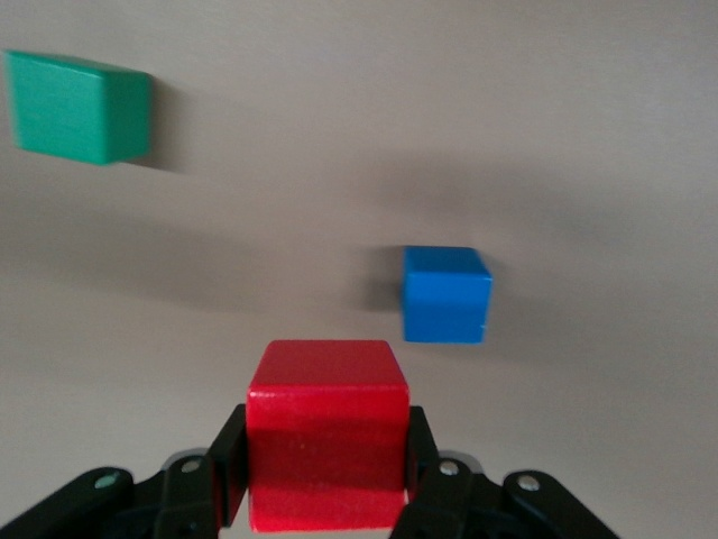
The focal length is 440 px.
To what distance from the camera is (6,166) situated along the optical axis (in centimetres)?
27.9

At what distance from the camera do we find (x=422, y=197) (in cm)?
28.2

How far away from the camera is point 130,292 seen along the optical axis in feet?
1.025

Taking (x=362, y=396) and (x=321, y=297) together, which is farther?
(x=321, y=297)

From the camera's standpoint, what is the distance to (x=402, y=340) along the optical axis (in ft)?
1.060

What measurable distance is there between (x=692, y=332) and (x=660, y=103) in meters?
0.169

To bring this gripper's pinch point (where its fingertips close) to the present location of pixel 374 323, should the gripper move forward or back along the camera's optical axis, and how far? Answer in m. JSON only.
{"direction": "forward", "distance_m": 0.154}

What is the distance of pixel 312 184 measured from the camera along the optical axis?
28.0cm

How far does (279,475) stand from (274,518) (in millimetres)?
15

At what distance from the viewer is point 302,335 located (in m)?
0.323

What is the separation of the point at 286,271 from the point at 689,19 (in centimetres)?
28.2

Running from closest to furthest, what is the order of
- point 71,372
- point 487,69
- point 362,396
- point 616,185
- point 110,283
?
1. point 362,396
2. point 487,69
3. point 616,185
4. point 110,283
5. point 71,372

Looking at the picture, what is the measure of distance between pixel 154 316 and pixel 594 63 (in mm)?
335

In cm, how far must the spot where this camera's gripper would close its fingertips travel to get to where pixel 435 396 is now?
19.5

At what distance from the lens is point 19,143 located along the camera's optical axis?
223 millimetres

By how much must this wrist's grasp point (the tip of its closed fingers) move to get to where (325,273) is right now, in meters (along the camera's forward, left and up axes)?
(0.140, 0.014, 0.058)

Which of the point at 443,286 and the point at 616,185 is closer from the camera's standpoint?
the point at 443,286

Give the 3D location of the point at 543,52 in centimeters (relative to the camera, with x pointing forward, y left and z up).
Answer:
(24.9, -10.5, 12.7)

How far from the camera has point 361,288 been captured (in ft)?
1.008

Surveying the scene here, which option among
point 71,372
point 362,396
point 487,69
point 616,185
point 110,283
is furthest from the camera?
point 71,372

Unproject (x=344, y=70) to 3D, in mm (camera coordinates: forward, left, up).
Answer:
(255, 10, 119)

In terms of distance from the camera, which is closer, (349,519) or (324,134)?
(349,519)

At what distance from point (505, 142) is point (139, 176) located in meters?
0.235

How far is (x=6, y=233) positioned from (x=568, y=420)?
441 mm

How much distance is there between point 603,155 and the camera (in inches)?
10.64

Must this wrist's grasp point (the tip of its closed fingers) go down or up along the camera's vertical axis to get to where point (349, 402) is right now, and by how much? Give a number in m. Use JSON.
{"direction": "up", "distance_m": 0.021}

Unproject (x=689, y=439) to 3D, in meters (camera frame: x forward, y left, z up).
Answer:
(0.354, -0.269, -0.138)
